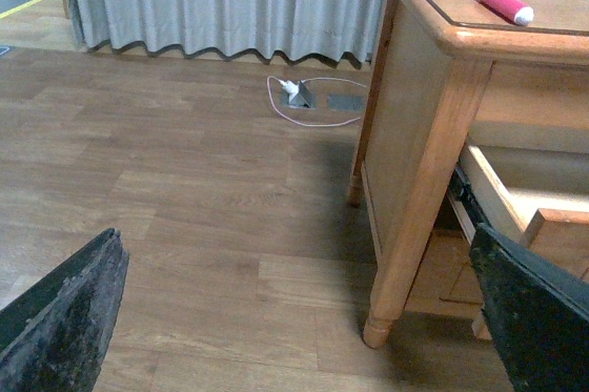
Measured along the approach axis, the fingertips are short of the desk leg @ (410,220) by 32.0 cm.
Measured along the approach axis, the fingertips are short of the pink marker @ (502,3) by 33.6 cm.
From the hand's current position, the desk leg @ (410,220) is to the right.
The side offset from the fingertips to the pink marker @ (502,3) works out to 22.8 cm to the right.
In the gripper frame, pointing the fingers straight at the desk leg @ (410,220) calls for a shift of 18.1 cm to the right and 24.1 cm down.
